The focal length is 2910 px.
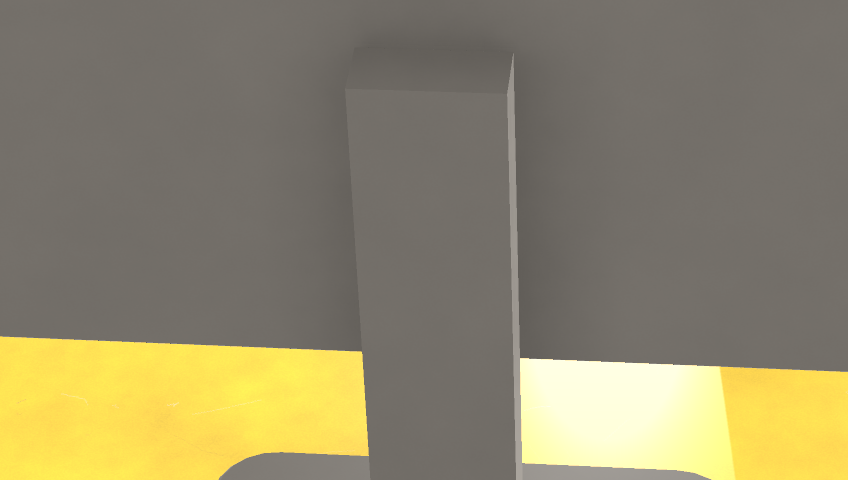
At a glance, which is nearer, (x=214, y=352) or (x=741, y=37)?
(x=741, y=37)

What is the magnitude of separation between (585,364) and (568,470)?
0.269 ft

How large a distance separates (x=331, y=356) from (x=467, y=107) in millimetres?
344

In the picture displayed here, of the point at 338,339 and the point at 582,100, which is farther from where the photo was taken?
the point at 338,339

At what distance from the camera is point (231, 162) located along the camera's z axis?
1043 millimetres

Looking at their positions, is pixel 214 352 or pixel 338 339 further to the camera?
pixel 214 352

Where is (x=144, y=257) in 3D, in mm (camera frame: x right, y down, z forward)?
(-103, 6, 1074)

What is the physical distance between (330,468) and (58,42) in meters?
0.29

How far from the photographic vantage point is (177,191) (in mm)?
1053

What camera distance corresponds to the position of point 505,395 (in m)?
1.06

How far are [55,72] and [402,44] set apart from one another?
12.5 centimetres

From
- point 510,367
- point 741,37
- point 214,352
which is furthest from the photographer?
point 214,352

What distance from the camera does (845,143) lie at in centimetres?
100.9

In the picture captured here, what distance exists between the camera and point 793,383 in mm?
1283

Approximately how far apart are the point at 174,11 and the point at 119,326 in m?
0.15

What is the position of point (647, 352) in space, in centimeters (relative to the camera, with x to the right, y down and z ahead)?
(8.3, 4.2, 107.6)

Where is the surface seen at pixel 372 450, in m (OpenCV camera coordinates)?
(-0.019, 0.078, 1.085)

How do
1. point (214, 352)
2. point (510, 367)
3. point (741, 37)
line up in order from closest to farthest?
point (741, 37), point (510, 367), point (214, 352)

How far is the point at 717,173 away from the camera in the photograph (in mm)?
1023

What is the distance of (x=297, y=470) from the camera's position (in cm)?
123.5

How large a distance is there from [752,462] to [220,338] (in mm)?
270

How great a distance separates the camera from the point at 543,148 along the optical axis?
3.360 ft

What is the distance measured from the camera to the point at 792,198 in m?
1.03
